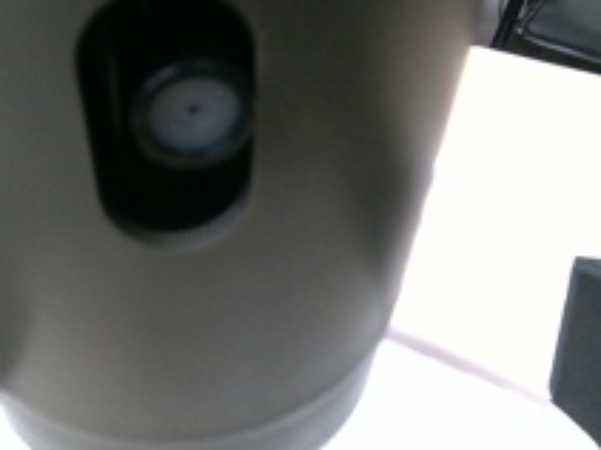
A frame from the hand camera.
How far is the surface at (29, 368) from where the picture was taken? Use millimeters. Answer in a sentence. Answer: In camera coordinates, the surface at (29, 368) has a depth of 49 millimeters.
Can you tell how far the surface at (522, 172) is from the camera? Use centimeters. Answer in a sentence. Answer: The surface at (522, 172) lies at roughly 31.4 centimeters from the camera.
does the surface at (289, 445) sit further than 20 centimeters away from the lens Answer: no
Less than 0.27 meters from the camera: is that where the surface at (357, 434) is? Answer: yes
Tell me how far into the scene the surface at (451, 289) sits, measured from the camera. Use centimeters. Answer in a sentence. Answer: The camera sees the surface at (451, 289) at a depth of 25.1 centimeters.
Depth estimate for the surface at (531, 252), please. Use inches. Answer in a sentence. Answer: The range from the camera to the surface at (531, 252) is 10.8 inches.
